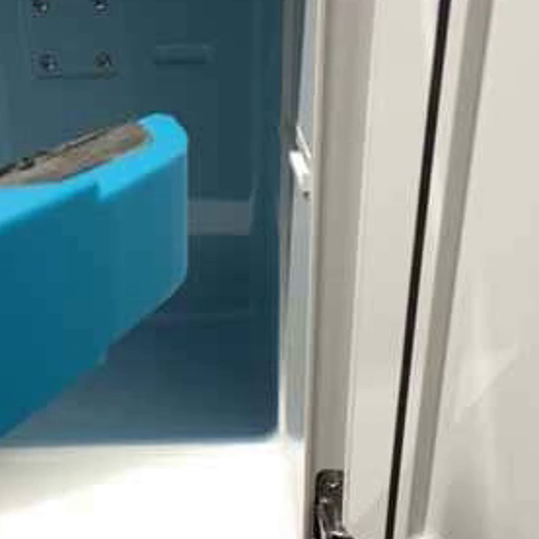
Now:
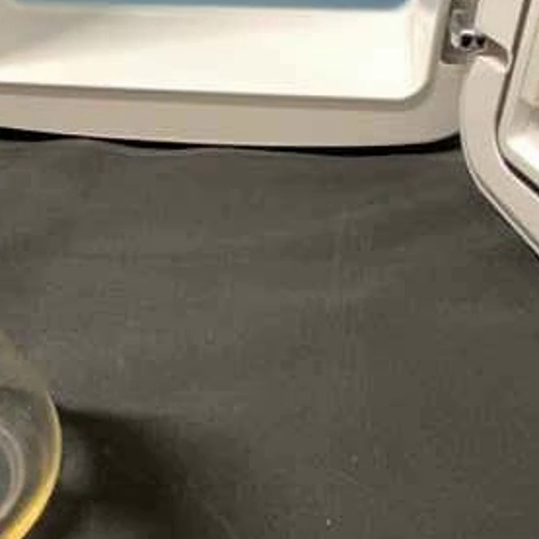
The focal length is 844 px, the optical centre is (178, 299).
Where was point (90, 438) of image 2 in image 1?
out of view
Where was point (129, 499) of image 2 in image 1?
out of view
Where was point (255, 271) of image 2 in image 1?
out of view
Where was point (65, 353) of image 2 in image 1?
out of view
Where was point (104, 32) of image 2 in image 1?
out of view
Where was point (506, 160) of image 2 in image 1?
out of view
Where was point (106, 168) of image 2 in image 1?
out of view
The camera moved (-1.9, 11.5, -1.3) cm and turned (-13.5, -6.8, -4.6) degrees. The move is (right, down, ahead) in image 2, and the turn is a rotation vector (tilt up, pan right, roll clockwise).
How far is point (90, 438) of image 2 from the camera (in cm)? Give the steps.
Same point in image 1: out of view, so can't triangulate
Estimated depth ≈ 25.8 cm
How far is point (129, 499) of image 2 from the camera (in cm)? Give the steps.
Same point in image 1: out of view, so can't triangulate
Estimated depth ≈ 24.1 cm
